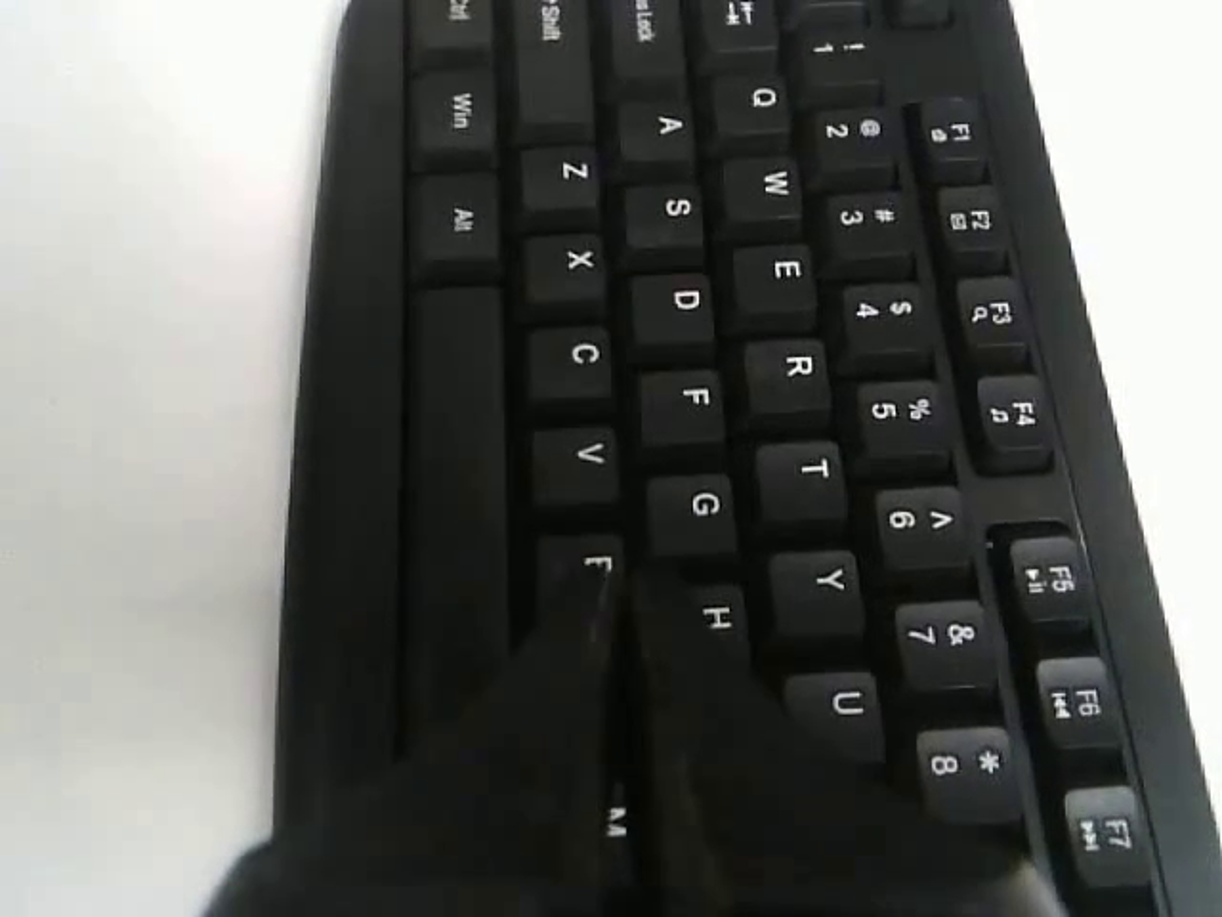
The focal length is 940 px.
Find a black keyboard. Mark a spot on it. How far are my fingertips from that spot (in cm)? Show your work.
Where the fingertips would meet: at (621, 684), depth ≈ 12.0 cm
Black keyboard: at (697, 285), depth ≈ 17.1 cm
Ahead = object depth − fingertip depth = 17.1 − 12.0 = 5.1 cm
Right of the fingertips ≈ 1.5 cm
Down from the fingertips ≈ -5.8 cm
Distance = √(ahead² + right² + down²) = √(5.1² + 1.5² + (-5.8)²) = 7.9 cm
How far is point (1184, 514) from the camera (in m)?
0.18
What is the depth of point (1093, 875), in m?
0.14
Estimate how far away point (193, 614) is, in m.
0.17
